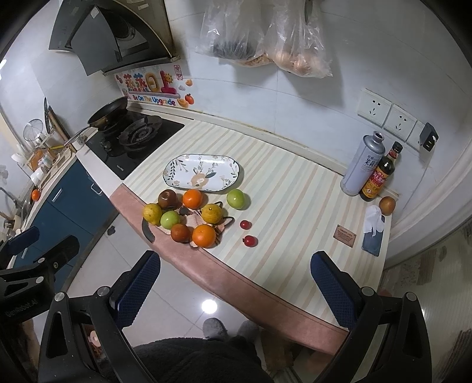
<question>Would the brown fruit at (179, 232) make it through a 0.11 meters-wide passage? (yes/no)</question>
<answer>Yes</answer>
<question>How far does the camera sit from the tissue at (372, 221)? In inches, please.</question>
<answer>17.3 inches</answer>
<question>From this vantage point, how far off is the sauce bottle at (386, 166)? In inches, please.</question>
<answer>15.4 inches</answer>
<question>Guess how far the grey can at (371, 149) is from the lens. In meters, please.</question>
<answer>0.377 meters</answer>
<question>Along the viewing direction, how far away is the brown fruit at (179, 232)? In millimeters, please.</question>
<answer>473 millimeters</answer>
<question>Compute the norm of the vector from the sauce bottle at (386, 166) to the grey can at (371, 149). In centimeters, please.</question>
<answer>8.6 centimeters</answer>
